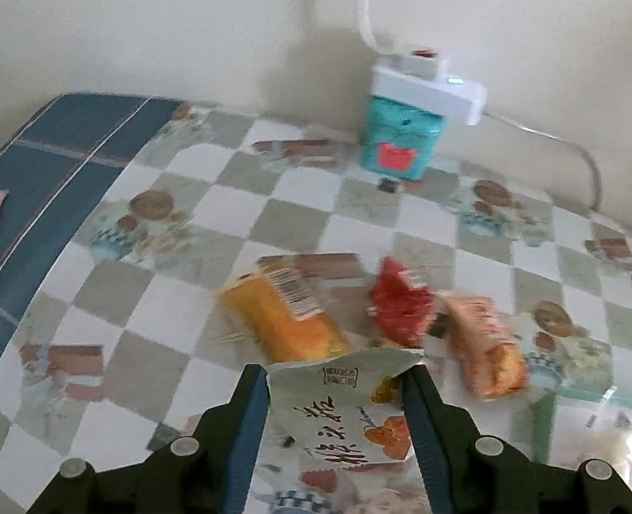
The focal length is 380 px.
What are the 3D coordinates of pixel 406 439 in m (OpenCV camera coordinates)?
(0.031, 0.063, 0.119)

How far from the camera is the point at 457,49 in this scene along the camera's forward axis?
349mm

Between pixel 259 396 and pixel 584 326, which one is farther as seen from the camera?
pixel 584 326

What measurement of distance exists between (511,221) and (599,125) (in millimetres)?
176

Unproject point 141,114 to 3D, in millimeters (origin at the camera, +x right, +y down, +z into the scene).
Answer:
(-246, -202, 471)

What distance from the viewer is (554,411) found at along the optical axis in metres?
0.238

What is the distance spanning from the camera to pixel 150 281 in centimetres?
31.8

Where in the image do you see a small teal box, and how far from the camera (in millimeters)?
(399, 143), 381 millimeters

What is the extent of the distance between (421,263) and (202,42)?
380mm

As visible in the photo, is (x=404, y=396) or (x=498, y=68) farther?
(x=498, y=68)

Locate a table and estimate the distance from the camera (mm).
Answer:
(98, 199), 372 mm

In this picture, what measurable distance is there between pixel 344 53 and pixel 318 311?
0.300 m

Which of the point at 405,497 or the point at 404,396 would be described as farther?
the point at 405,497

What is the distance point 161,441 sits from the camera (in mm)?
237

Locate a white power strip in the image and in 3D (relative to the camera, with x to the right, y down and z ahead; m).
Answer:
(427,90), at (0.108, -0.165, 0.338)

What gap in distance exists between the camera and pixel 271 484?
22.9 centimetres

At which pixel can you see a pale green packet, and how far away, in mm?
(342, 413), 118 mm

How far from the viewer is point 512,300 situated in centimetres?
33.6

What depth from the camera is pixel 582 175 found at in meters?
0.409

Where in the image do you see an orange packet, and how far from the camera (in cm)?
(281, 314), 26.4 cm

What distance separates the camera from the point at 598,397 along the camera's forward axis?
0.242m

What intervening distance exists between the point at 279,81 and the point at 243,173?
0.137 meters
